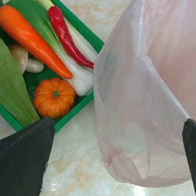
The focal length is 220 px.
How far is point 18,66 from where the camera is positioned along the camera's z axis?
16.42 inches

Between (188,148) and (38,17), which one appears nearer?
(188,148)

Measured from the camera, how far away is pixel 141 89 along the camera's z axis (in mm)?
227

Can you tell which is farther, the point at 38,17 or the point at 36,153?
the point at 38,17

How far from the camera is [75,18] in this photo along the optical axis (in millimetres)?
482

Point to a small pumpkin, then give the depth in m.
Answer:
[53, 97], 0.419 m

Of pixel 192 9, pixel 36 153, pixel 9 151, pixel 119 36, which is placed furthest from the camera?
pixel 192 9

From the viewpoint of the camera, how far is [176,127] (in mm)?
213

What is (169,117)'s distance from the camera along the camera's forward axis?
213mm

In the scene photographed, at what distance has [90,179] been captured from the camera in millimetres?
433

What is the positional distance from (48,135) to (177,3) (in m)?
0.263

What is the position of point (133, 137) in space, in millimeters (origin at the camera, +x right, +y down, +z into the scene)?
(46, 51, 286)

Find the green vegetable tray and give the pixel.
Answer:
(71,114)

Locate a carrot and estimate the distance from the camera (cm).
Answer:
(28, 41), 40.8 cm

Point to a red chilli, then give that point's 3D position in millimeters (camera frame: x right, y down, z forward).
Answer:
(66,36), at (-61, -121, 444)

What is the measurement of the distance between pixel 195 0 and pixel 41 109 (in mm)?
308

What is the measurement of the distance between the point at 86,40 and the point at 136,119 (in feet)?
0.906

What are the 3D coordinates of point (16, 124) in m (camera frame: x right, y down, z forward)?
(-0.134, 0.044, 0.382)

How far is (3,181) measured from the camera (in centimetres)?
9.0

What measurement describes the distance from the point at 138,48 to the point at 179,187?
371 mm

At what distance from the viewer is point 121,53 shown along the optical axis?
24.2 centimetres
